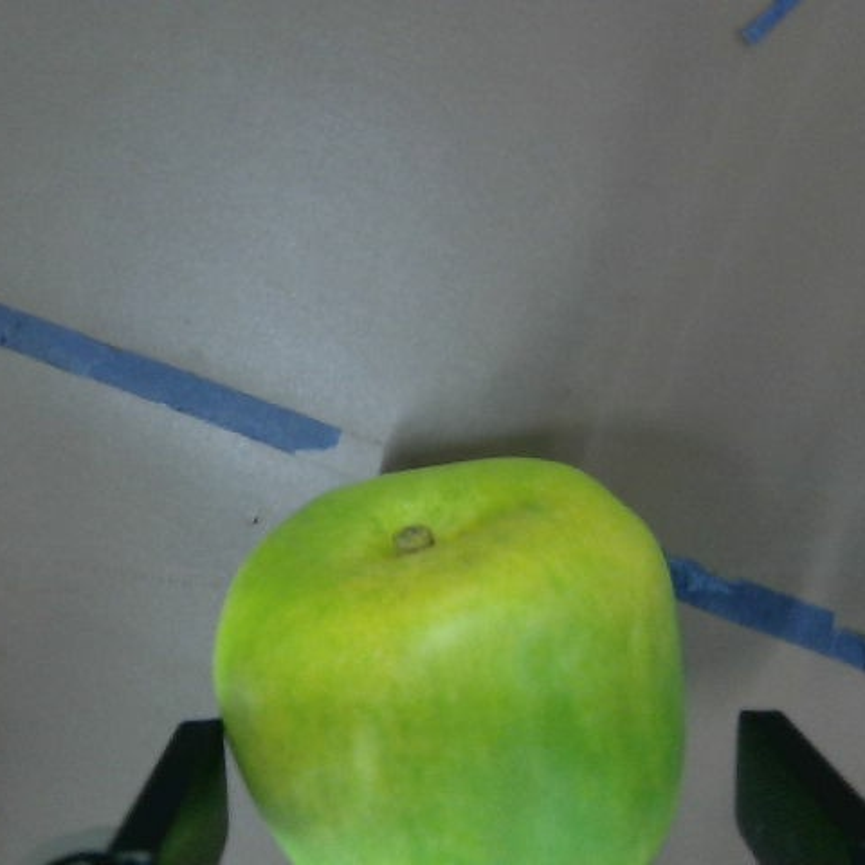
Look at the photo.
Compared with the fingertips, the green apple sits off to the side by 0.7 centimetres to the left.
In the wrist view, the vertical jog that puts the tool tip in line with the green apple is 3.0 centimetres up.
